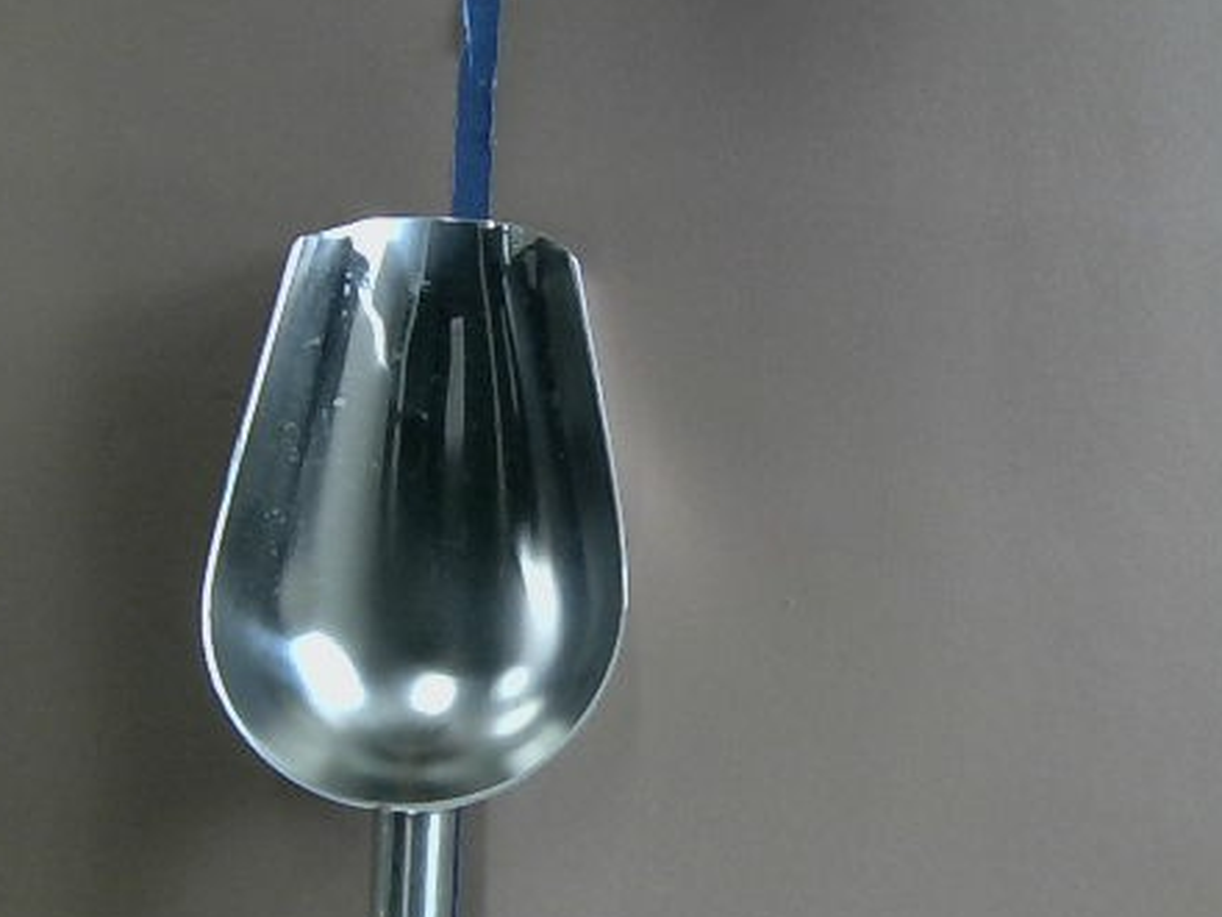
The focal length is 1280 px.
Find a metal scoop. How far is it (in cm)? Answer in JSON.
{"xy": [415, 607], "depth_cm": 31.5}
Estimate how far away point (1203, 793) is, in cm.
34.9
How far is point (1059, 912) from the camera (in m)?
0.35
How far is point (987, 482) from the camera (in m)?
0.35
